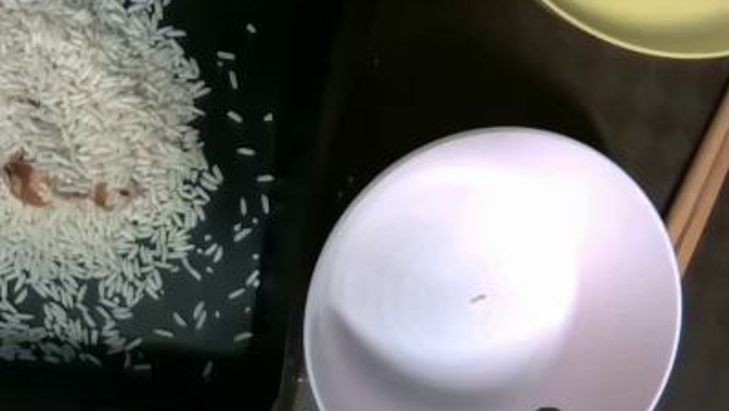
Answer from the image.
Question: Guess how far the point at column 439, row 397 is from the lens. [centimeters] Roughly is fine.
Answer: Approximately 23 centimeters.

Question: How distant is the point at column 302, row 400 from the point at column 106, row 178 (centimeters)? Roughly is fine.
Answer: Approximately 11 centimeters.

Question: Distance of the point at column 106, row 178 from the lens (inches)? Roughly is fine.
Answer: Approximately 8 inches.

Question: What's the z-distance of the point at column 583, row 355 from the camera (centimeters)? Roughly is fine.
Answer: Approximately 22 centimeters.

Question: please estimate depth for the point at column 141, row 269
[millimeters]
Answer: Approximately 203 millimeters.

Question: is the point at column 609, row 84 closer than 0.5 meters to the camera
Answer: Yes.

